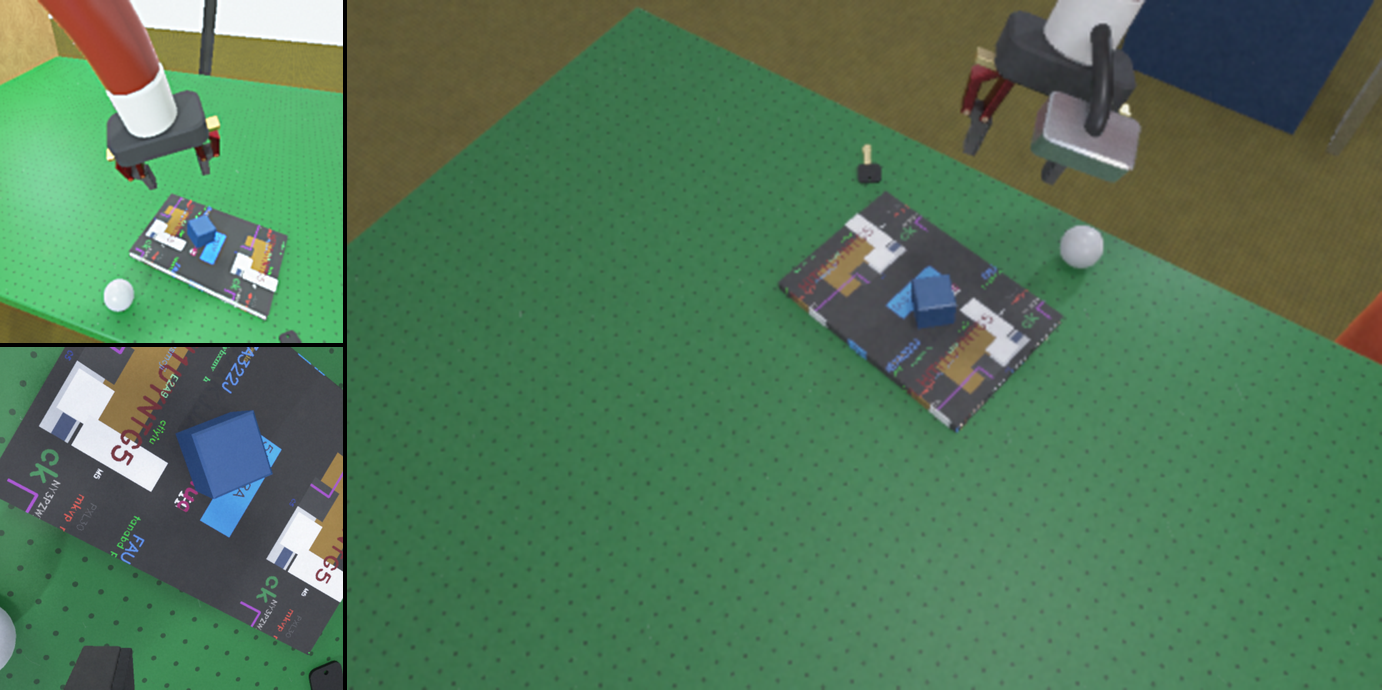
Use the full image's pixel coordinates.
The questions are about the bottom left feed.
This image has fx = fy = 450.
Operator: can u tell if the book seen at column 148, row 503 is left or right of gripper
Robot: Left.
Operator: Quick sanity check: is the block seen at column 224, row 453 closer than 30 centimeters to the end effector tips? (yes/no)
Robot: yes
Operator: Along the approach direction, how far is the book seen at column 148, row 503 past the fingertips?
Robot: 17.1 centimeters or so.
